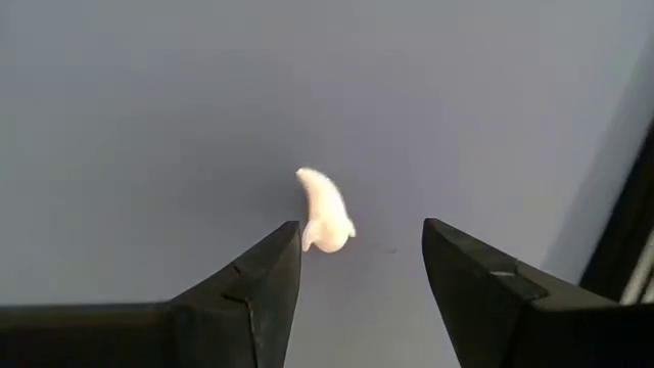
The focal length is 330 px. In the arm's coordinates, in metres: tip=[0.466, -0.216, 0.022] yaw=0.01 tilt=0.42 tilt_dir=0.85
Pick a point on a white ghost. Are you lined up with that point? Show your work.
White ghost: pixel (330, 230)
Spot straight below the gripper: (342, 230)
Offset right in the picture ≈ -0.005 m
Offset up in the picture ≈ 0.000 m
Picture right, in the arm's axes = (cos(yaw), sin(yaw)) = (cos(0.01), sin(0.01)) = (1.000, 0.010)
Picture up, in the arm's axes = (-sin(yaw), cos(yaw)) = (-0.010, 1.000)
Move = offset right × picture right + offset up × picture up = -0.005 × (1.000, 0.010) + 0.000 × (-0.010, 1.000) = (-0.005, 0.000) m
New position = tip + move = (0.466, -0.216) + (-0.005, 0.000) = (0.461, -0.216) m
Distance to move = √((-0.005)² + 0.000²) = 0.005 m
Lined up (within 0.02 m)? 0.005 < 0.02, so yes
